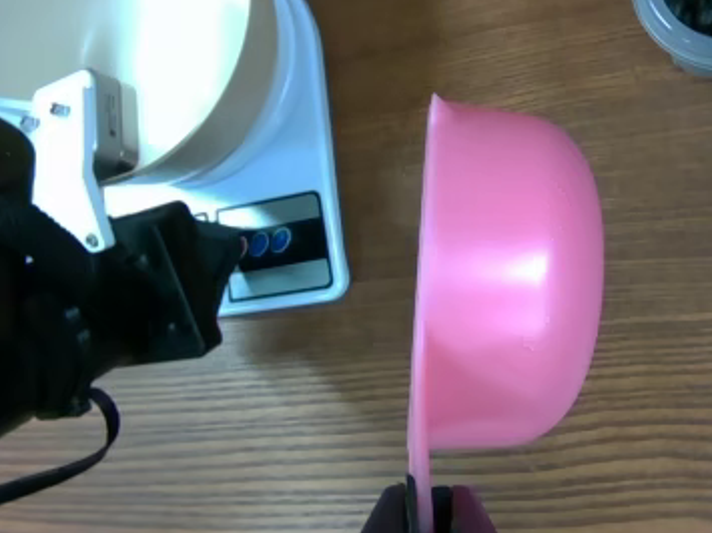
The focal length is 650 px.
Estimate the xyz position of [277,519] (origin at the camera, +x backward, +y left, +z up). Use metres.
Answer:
(-0.389, 0.045, -0.150)

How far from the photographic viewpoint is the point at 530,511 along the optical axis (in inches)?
13.15

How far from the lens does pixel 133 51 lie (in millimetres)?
407

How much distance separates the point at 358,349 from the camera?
1.242 ft

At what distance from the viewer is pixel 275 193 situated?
381mm

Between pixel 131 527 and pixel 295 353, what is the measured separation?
6.32 inches

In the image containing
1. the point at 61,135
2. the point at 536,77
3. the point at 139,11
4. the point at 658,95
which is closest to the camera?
the point at 61,135

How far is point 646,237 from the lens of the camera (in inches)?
12.71

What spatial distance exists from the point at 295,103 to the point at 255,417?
0.188m

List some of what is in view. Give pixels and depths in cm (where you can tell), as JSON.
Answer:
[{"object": "white bowl", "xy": [119, 41], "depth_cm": 40.7}, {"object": "scale", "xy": [293, 161], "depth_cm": 37.8}, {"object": "clear tub", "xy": [658, 17]}]

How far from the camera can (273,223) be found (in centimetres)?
38.2

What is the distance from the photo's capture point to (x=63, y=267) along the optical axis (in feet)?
0.833

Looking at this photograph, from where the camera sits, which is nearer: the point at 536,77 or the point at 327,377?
the point at 536,77

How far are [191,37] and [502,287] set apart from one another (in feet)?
1.171

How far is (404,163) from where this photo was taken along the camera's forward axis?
0.377 meters

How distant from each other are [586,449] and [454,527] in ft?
0.920

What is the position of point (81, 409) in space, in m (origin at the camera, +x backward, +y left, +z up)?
(-0.274, 0.110, -0.058)

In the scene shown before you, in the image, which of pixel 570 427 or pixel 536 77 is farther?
pixel 536 77
